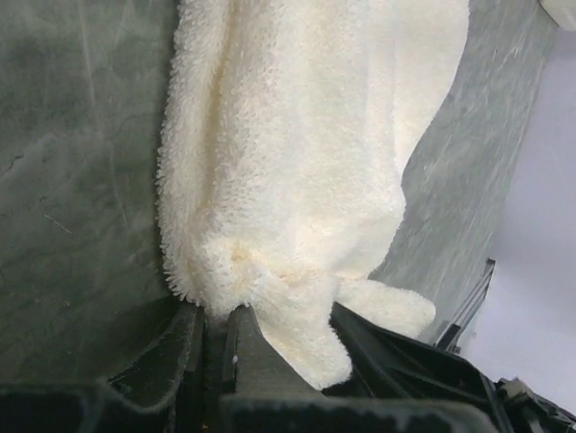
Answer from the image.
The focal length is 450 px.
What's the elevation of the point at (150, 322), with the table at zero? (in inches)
0.0 inches
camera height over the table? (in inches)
3.7 inches
